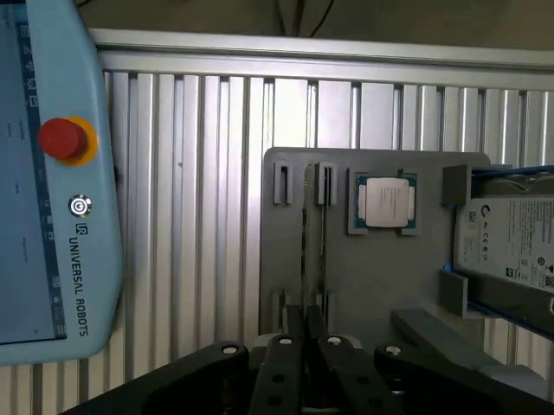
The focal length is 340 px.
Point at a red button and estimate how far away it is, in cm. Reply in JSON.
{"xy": [62, 138], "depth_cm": 23.8}
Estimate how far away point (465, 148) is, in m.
0.315
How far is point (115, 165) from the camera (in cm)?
30.0
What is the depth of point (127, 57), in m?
0.299
